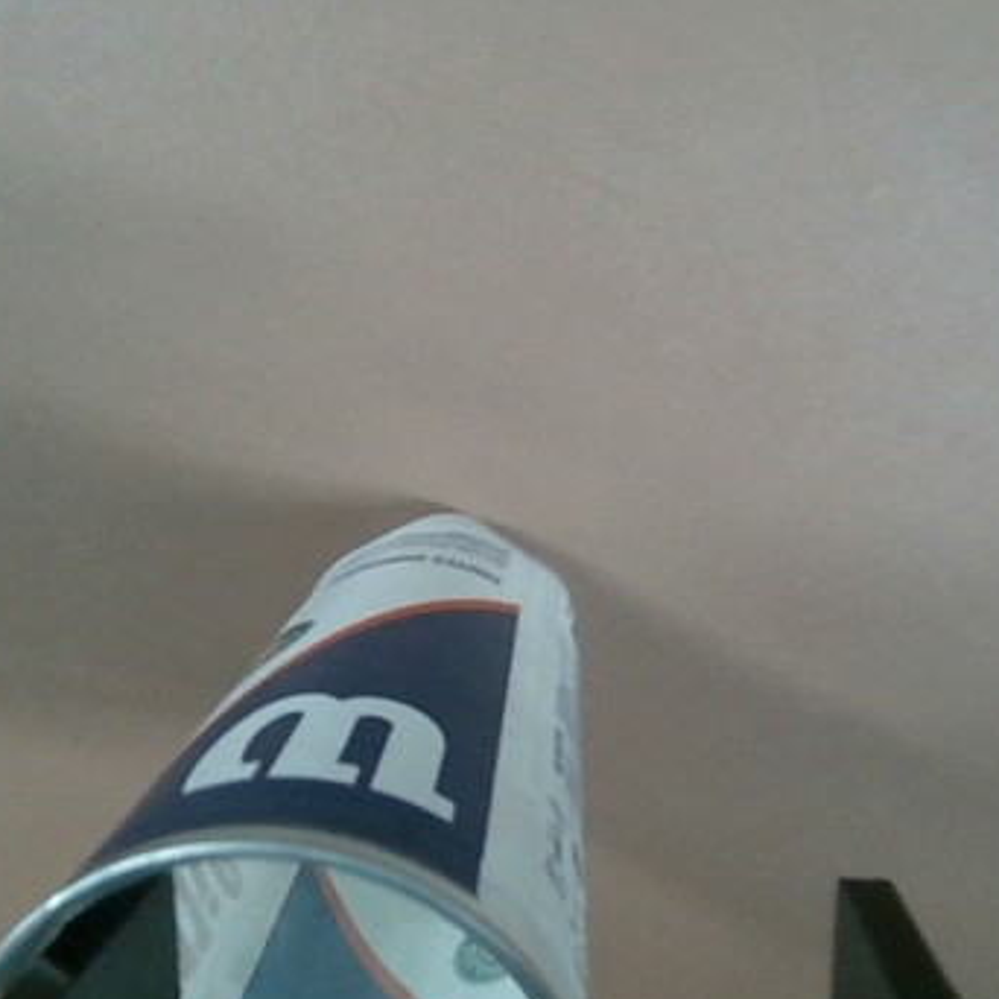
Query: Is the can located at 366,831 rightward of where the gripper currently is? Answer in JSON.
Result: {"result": false}
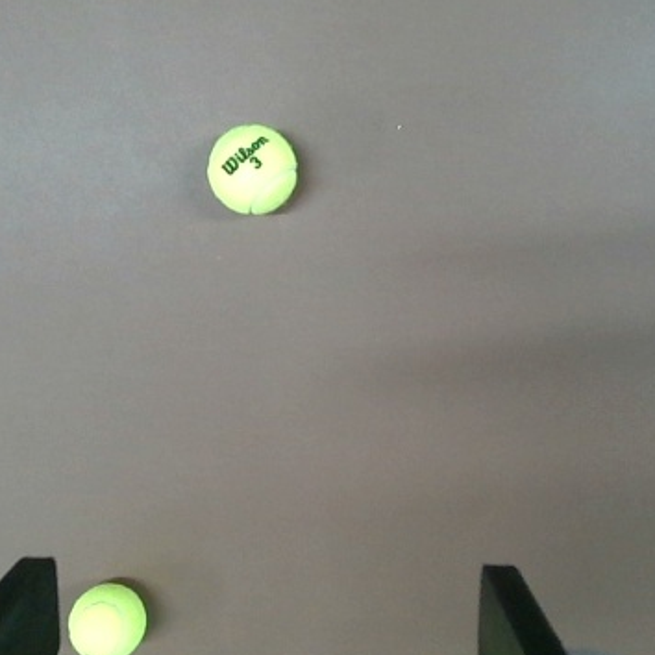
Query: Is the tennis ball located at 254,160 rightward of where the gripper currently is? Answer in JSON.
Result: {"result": false}
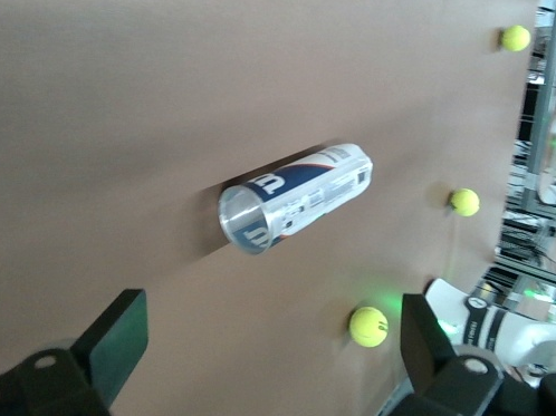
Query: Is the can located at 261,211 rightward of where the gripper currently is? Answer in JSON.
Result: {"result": false}
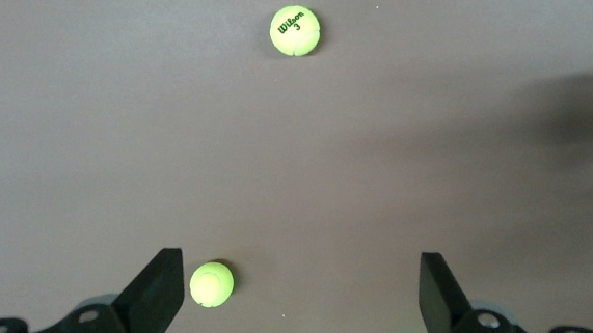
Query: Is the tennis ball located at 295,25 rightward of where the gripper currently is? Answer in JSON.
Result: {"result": false}
